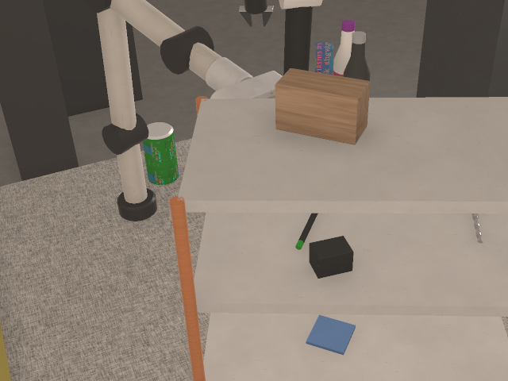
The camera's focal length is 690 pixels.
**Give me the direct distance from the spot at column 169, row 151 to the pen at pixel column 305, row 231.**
Around 0.64 m, point to point.

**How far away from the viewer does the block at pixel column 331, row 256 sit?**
It's 0.77 m away.

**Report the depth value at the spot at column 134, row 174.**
About 1.32 m from the camera.

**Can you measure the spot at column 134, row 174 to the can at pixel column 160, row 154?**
Close to 0.11 m.

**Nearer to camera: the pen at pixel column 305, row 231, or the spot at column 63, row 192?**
The nearer one is the pen at pixel column 305, row 231.

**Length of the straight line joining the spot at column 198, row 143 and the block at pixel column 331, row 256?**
My estimate is 0.20 m.

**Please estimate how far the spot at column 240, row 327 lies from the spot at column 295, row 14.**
That's roughly 0.59 m.

